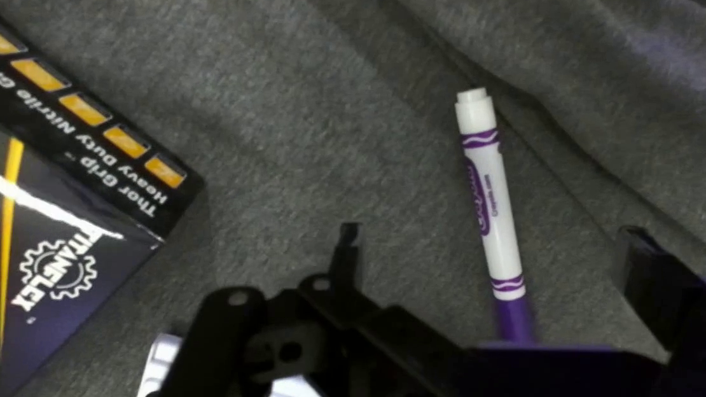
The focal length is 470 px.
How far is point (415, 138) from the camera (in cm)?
20.2
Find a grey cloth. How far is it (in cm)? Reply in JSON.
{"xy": [285, 119], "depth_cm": 19.7}
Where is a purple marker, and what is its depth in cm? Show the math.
Position in the image: (497, 221)
Endpoints: (478, 221), (513, 214)
Size in the image = sqrt((513 - 478)^2 + (221 - 214)^2) = 36 px
Actual size ≈ 1.5 cm
Depth = focal length * actual size / size in the image = 470 * 1.5 / 36 = 19.6 cm
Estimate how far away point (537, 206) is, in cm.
21.2
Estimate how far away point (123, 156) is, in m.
0.170
